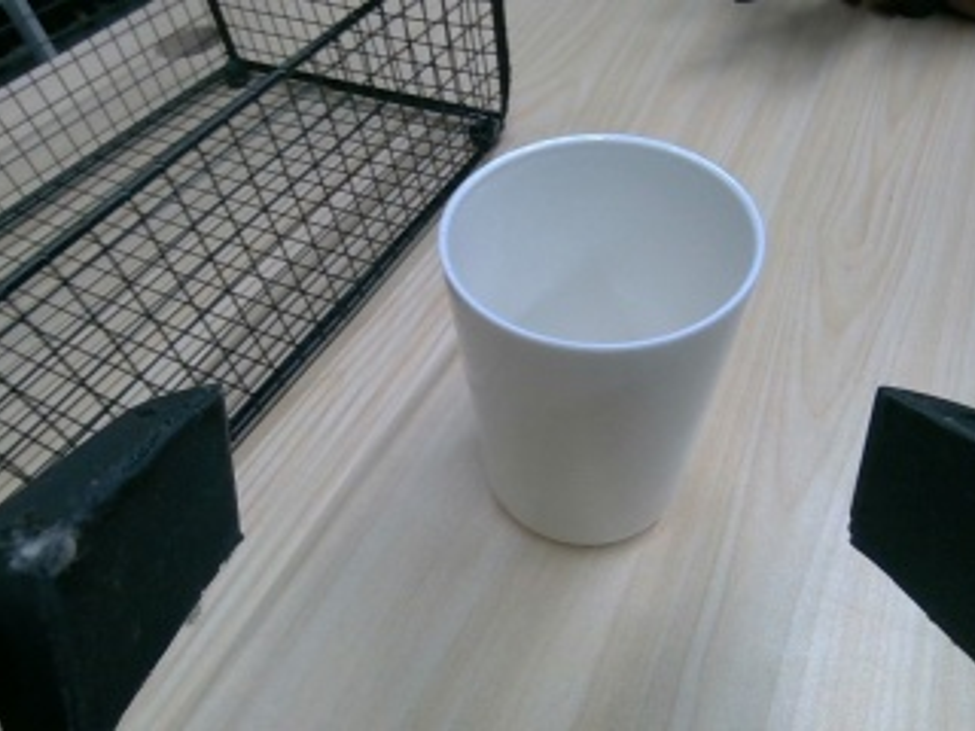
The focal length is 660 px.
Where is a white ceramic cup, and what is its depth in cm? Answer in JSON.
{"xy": [604, 229], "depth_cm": 18.8}
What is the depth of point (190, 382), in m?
0.26
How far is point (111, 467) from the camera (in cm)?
6.4
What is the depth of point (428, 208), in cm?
30.8
